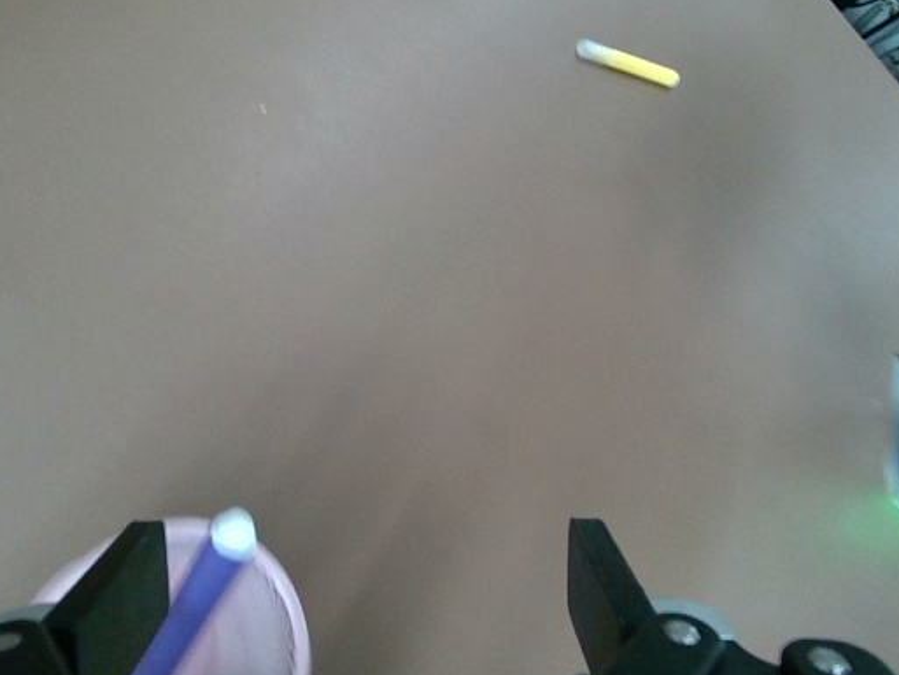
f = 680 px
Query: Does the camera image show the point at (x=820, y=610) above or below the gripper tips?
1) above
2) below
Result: 2
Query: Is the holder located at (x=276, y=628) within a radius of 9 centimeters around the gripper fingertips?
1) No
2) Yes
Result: 1
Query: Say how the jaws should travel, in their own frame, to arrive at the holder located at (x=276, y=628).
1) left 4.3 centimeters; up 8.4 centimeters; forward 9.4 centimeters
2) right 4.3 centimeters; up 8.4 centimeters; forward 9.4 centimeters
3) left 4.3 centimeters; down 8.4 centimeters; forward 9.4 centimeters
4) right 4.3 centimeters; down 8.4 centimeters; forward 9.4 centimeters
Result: 3
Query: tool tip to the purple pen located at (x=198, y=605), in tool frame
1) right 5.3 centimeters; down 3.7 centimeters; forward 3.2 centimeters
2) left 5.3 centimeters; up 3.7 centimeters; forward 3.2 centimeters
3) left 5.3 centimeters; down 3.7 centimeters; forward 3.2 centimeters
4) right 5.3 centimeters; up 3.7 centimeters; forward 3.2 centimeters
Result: 3
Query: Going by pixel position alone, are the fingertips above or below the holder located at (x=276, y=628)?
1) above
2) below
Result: 1
